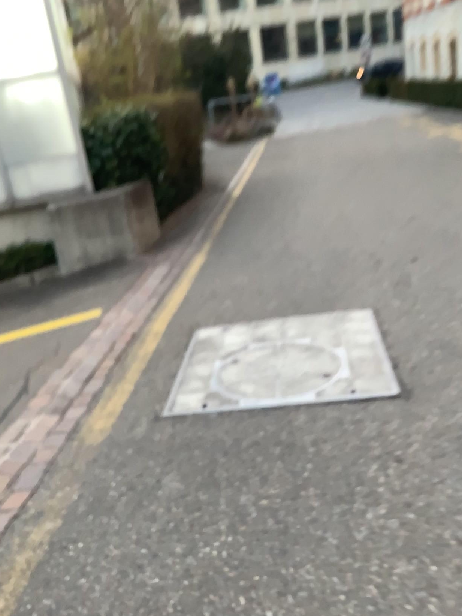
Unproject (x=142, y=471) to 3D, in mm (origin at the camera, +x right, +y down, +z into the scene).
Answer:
(-354, 651, 2437)

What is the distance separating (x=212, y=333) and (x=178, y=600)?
2008 mm

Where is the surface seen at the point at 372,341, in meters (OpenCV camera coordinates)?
(0.75, 0.18, 3.21)

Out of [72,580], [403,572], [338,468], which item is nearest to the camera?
[403,572]

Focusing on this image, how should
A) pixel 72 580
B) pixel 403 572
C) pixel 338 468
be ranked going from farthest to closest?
pixel 338 468 → pixel 72 580 → pixel 403 572

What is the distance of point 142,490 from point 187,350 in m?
1.27

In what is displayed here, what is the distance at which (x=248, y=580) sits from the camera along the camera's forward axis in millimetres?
1817

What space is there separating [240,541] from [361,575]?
40cm

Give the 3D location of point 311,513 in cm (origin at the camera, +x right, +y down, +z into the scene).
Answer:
(27, 68, 204)

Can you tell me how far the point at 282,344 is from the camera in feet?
11.0

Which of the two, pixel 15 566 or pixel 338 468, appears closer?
pixel 15 566

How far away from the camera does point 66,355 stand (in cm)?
366

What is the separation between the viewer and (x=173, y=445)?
8.47 feet

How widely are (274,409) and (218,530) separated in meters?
0.78

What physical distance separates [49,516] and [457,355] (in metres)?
1.95

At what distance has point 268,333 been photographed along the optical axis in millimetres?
3538

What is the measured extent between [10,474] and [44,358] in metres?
1.23

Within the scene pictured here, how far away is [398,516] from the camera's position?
197 cm

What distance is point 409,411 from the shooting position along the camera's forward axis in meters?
2.53

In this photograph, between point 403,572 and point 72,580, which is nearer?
point 403,572

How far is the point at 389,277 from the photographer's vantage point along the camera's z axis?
4.19 metres

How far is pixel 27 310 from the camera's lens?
4.86 meters
